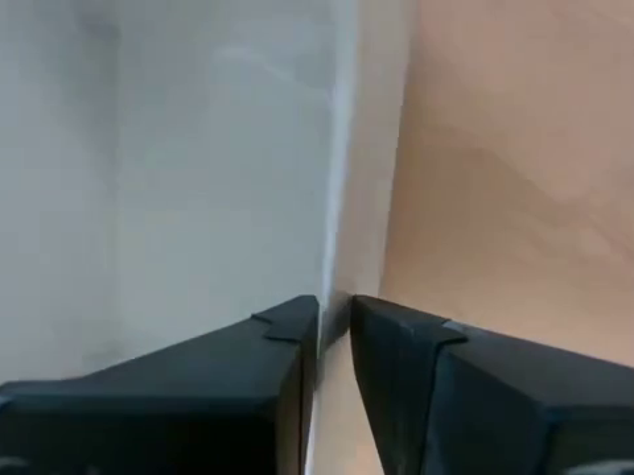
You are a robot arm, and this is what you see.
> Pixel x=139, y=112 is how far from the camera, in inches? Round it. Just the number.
7
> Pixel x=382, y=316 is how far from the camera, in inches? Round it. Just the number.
3
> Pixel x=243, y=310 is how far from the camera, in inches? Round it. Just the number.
7
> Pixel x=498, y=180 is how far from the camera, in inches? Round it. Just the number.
6
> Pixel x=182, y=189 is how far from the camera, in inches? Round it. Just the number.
7
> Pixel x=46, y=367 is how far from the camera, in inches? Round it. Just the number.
9
